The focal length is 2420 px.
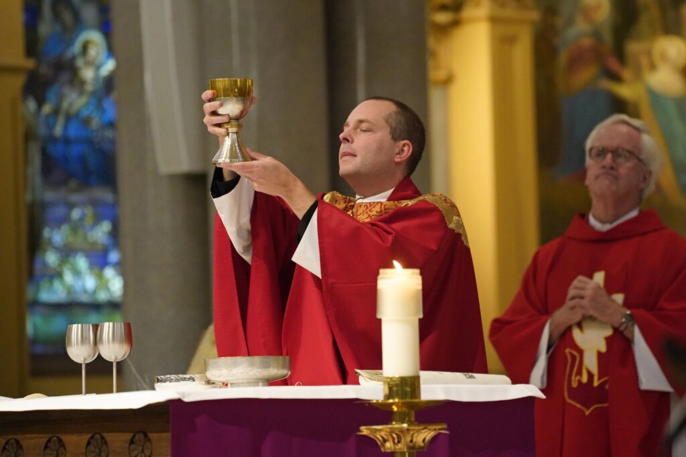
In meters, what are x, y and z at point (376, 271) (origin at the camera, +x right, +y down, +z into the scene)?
(0.10, 0.14, 7.62)

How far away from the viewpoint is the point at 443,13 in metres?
17.3

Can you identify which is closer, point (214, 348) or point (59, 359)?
point (214, 348)

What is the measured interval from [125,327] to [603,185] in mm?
5706

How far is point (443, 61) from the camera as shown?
1766 centimetres

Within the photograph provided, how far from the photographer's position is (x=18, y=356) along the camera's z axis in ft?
60.8

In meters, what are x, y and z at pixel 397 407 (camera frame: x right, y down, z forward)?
(0.10, 0.32, 4.31)

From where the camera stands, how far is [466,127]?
17531 mm

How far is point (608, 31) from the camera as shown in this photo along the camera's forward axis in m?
18.2

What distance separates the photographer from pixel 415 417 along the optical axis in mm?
5977

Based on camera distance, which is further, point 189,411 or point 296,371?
point 296,371

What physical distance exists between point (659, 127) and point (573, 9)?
1156mm

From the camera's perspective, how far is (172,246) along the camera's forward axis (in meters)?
14.5

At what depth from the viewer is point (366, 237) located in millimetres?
7652

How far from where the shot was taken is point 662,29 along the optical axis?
1780 cm

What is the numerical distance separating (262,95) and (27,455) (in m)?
6.74

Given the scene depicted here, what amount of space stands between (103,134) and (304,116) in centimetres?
1348

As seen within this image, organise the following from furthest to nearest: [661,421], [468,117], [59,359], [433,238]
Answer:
1. [59,359]
2. [468,117]
3. [661,421]
4. [433,238]

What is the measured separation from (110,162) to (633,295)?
50.0ft

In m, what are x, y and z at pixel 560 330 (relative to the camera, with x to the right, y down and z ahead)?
(1.06, 0.50, 11.84)

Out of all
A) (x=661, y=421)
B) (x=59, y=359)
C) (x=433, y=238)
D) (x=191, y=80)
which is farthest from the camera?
(x=59, y=359)

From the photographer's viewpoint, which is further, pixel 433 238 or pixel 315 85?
pixel 315 85

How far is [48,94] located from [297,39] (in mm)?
12989
